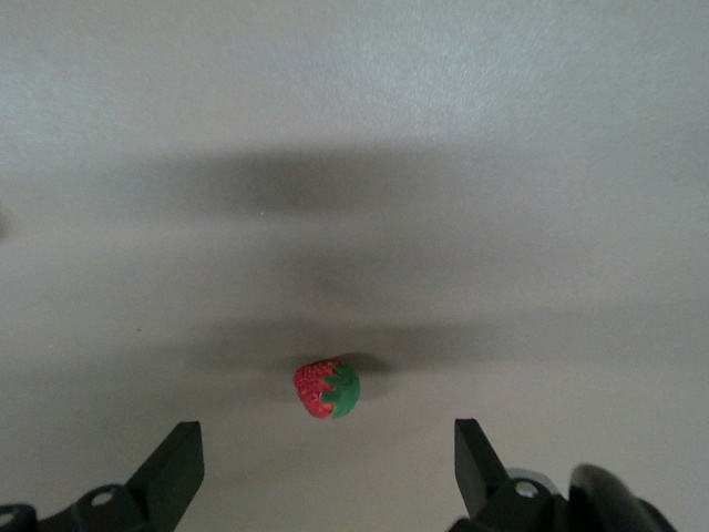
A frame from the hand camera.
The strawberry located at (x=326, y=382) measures 3.2 centimeters across.
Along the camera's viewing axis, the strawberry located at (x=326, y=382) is 22.9 centimeters out.
